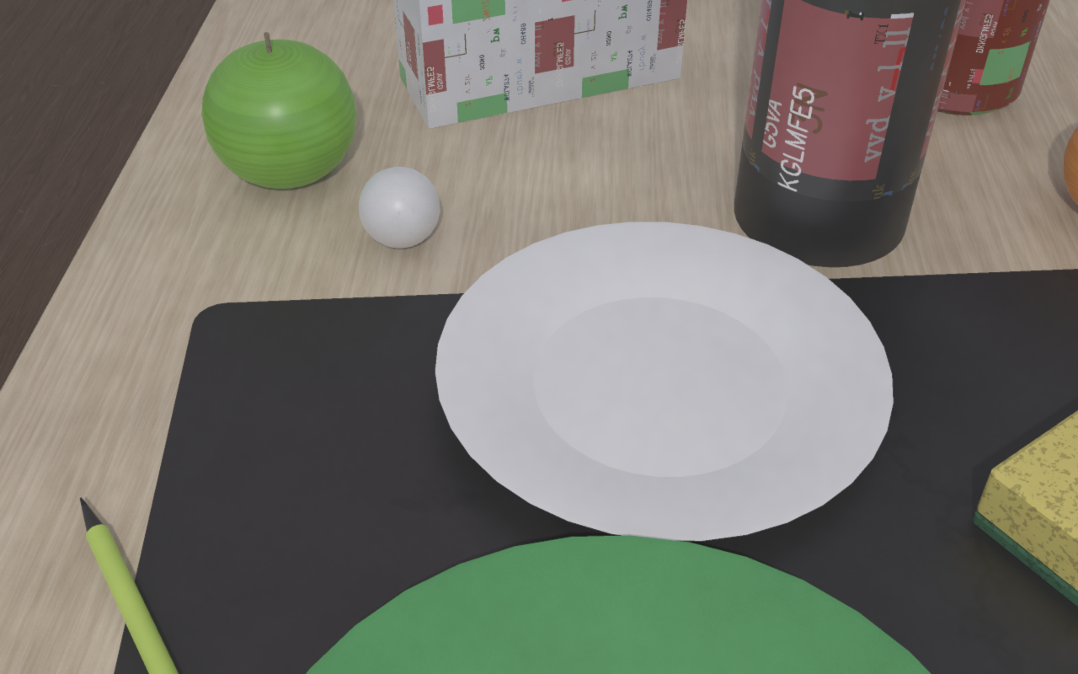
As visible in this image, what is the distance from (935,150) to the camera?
66.2cm

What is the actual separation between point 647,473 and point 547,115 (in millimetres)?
278

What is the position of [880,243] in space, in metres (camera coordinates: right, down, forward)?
(0.167, -0.046, 0.585)

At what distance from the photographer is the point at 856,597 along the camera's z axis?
44.4 cm

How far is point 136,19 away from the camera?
83.45 inches

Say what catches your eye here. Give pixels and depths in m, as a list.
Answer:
- ball [399, 207]: 0.570 m

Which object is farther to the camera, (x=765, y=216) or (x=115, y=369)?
(x=765, y=216)

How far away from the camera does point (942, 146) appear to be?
66.5 centimetres

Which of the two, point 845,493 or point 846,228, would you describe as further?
point 846,228

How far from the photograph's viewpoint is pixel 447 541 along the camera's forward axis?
0.463 m

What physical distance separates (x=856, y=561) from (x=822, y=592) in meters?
0.046

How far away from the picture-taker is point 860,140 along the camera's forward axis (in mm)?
537

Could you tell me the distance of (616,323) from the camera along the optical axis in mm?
549

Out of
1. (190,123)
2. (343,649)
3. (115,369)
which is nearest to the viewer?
(343,649)

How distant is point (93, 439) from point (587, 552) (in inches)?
8.67

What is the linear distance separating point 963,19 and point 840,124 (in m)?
0.166

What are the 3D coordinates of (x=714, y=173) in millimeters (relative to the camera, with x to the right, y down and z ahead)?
(95, -88, 646)

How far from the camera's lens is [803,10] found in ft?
1.674
